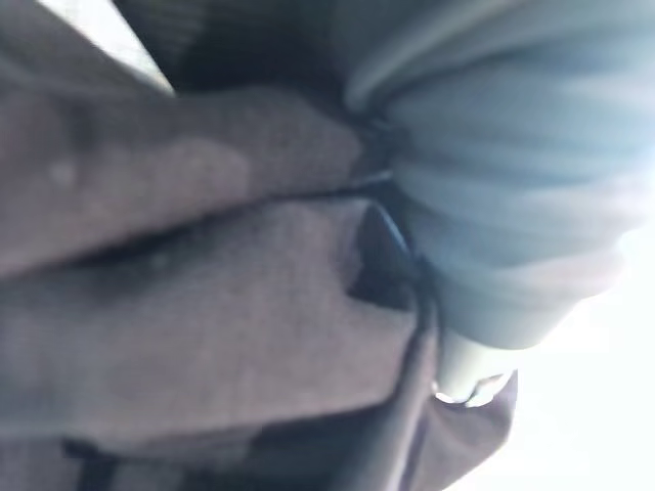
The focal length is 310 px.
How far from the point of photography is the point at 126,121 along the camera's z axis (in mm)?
66

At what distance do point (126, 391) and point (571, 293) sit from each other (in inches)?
3.71

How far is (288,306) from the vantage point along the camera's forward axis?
7.0 cm

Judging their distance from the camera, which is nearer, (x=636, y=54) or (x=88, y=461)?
(x=636, y=54)

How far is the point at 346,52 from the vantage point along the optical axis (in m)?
0.06

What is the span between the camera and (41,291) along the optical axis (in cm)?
6.2

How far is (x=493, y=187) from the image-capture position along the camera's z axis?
6.0 cm

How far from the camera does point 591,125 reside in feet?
0.16

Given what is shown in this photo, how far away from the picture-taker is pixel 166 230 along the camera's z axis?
0.07 metres

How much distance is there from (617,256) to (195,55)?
0.10 meters

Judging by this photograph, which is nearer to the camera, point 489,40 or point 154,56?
point 489,40

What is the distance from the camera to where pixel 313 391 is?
0.225 ft

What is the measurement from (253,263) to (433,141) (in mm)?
46

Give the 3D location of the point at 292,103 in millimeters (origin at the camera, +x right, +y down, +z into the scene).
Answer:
(-10, -35, 72)

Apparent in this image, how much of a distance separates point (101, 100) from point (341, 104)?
5.2cm

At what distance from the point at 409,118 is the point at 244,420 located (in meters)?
0.07

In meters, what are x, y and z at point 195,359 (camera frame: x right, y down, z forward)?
(-0.029, 0.021, 0.064)

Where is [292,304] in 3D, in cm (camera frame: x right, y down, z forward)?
(-1.0, 1.1, 7.1)

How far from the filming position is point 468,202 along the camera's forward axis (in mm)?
64

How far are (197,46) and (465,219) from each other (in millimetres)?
68
